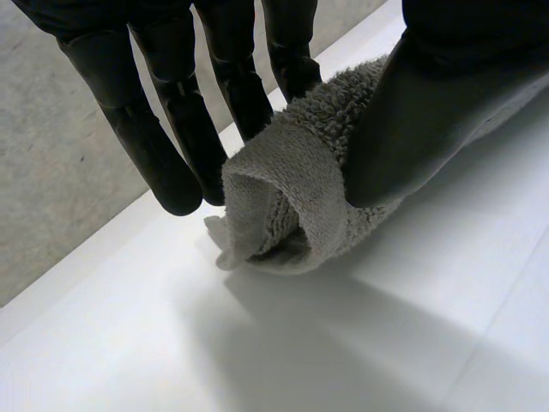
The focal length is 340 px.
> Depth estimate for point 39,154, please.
48.6 cm
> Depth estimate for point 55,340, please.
32.2 cm
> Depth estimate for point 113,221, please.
53.4 cm
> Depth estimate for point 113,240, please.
45.9 cm
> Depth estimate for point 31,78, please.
46.8 cm
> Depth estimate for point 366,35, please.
63.6 cm
